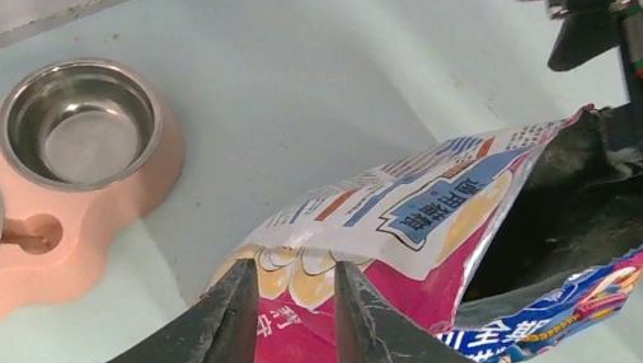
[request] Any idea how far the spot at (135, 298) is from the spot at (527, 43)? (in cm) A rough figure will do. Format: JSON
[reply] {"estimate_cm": 54}
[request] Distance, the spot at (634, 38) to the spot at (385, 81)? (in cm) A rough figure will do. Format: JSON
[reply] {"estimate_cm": 40}
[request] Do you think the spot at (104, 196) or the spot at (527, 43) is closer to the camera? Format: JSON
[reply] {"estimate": "spot at (104, 196)"}
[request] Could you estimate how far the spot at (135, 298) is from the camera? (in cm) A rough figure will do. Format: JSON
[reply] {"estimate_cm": 45}
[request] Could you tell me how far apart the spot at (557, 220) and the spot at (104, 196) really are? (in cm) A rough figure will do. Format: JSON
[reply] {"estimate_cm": 33}
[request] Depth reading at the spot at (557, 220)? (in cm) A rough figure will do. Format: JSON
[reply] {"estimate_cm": 28}
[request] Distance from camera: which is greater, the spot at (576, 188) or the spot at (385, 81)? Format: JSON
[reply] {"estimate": "spot at (385, 81)"}
